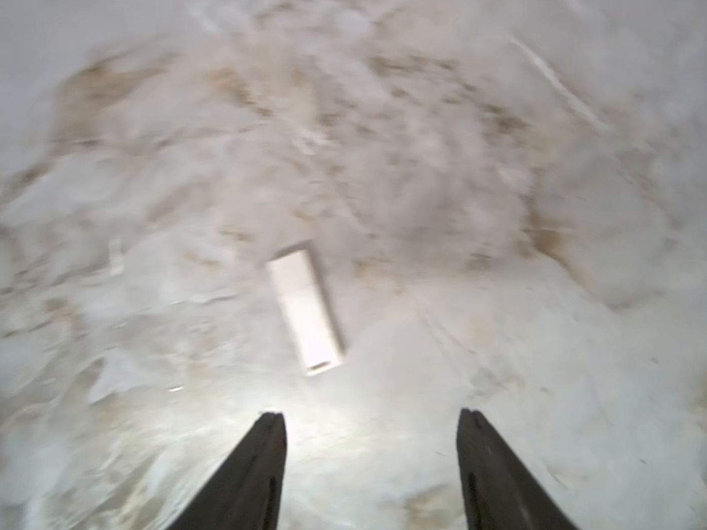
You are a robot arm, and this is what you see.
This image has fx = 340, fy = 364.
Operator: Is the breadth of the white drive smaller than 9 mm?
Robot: No
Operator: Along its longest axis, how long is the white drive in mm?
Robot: 57 mm
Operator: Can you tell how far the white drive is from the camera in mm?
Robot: 171 mm
